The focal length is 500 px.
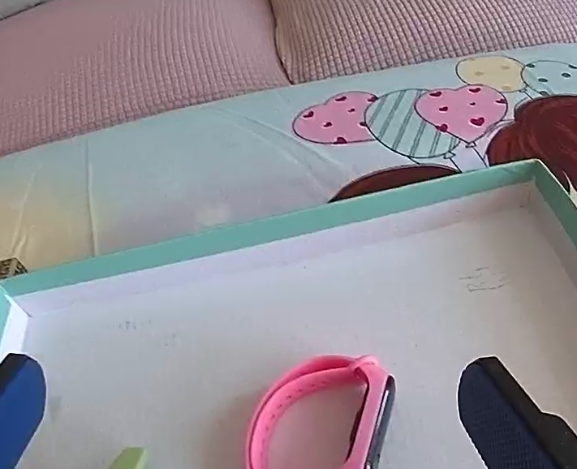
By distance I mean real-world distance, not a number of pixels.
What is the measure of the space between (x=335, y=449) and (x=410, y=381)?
4.2 centimetres

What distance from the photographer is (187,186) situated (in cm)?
30.7

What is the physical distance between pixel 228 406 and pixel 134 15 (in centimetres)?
53.4

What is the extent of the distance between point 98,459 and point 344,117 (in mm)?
254

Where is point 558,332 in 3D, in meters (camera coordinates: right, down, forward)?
(0.121, 0.044, 0.197)

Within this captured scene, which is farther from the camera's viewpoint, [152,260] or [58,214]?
[58,214]

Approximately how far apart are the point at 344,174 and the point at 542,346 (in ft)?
0.493

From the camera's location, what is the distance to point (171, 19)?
0.538 meters

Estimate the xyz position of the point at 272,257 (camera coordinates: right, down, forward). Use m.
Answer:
(-0.008, 0.011, 0.246)

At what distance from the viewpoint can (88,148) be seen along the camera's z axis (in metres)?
0.360

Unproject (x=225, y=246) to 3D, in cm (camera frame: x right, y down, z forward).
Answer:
(-3.0, 0.6, 23.9)

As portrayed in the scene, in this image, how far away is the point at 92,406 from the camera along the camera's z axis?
0.690 feet

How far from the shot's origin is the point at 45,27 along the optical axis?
0.598m

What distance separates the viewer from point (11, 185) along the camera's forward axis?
0.346 metres

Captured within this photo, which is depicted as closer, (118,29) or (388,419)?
(388,419)

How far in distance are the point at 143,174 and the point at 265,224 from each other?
0.129 meters

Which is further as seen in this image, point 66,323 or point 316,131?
point 316,131

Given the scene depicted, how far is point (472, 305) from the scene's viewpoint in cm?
21.5

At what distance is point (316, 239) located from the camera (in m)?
0.242

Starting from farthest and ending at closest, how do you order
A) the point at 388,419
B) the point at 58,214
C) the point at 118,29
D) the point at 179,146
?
the point at 118,29
the point at 179,146
the point at 58,214
the point at 388,419

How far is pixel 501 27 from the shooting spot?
0.407 metres

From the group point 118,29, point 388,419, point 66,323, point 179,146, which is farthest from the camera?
point 118,29

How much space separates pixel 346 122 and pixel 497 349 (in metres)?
0.182
